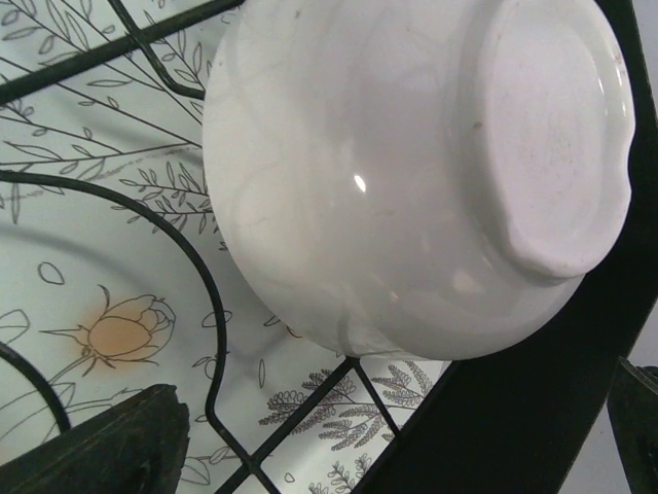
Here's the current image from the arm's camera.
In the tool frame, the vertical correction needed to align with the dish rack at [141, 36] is 2.9 inches up.
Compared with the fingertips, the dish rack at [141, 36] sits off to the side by 2.5 inches to the left.
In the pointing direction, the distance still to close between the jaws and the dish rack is 1.9 inches.
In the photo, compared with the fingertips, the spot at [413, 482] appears lower.
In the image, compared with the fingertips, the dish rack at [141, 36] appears higher.
